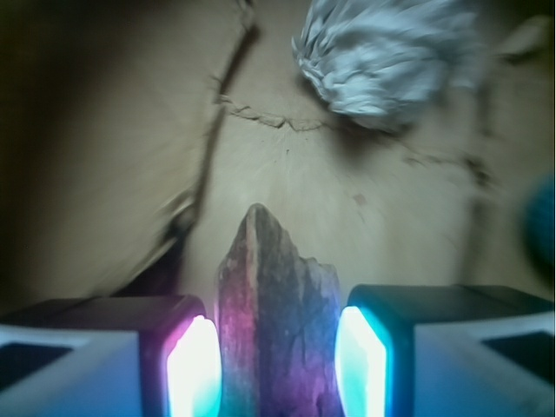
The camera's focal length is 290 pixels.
Question: Estimate the real-world distance between point (534, 55) and point (345, 215).
Answer: 107 millimetres.

Question: Tell me how far into the scene point (165, 100) sits, measured from the camera.
Answer: 119 millimetres.

Question: Find the depth of point (154, 184).
Answer: 114 millimetres.

